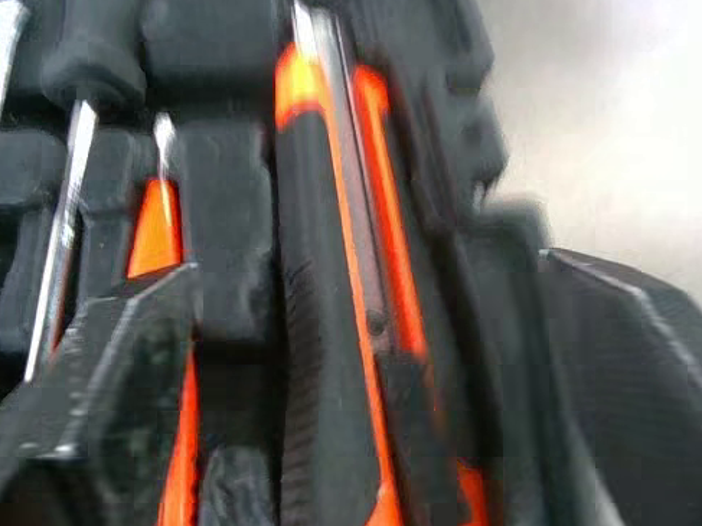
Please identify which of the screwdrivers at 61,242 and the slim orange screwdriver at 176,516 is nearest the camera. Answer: slim orange screwdriver
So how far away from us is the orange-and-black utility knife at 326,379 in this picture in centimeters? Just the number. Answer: 9.9
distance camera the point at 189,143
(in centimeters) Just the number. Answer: 12.7
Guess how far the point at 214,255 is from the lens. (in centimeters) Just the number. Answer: 11.6
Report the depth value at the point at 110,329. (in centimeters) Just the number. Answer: 6.9
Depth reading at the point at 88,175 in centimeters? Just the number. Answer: 12.2
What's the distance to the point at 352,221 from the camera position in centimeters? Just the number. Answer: 11.9
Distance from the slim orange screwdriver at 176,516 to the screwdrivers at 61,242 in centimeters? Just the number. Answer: 6.1
